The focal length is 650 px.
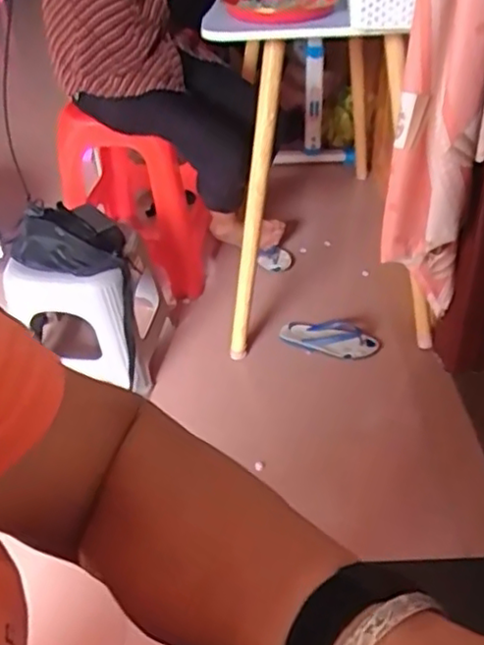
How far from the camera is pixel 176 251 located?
1.725 meters

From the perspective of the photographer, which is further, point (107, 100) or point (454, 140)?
point (107, 100)

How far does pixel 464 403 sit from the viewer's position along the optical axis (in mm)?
1471

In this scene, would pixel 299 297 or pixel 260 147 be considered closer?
pixel 260 147

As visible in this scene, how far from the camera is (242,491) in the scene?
0.300 m

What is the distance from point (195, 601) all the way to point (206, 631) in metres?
0.014

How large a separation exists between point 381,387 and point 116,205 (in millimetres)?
1087

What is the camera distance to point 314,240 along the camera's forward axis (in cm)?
197.9

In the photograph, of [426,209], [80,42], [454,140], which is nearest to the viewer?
[454,140]

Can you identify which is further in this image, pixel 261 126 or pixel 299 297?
pixel 299 297

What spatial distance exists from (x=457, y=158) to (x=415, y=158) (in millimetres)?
101

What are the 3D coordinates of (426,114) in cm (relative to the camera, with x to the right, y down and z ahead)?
(32.5, -36.4, 115.3)

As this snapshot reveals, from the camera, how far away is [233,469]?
32.1cm

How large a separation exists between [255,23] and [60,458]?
1.075 meters

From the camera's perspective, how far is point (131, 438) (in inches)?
12.66

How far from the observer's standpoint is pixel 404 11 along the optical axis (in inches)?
43.47

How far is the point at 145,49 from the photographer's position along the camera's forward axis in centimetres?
150.3

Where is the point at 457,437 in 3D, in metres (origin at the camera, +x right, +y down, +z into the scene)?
(0.463, 0.246, 1.364)

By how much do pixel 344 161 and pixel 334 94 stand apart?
0.868ft

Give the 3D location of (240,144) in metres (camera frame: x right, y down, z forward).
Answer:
(-0.003, -0.365, 1.367)

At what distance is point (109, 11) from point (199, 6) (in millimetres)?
257

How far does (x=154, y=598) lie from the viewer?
287mm

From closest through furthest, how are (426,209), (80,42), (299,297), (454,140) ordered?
1. (454,140)
2. (426,209)
3. (80,42)
4. (299,297)
